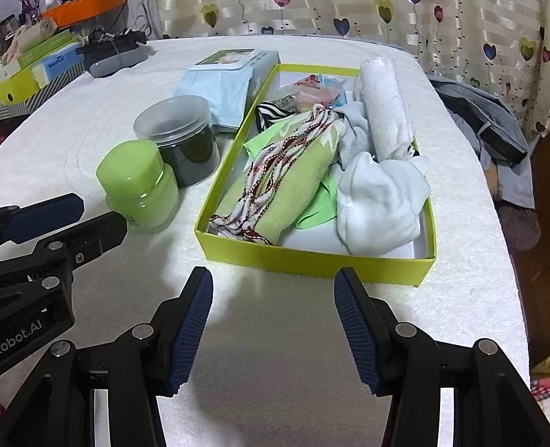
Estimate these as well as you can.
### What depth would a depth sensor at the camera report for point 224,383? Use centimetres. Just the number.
14.8

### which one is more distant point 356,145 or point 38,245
point 356,145

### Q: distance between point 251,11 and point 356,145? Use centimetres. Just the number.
66.5

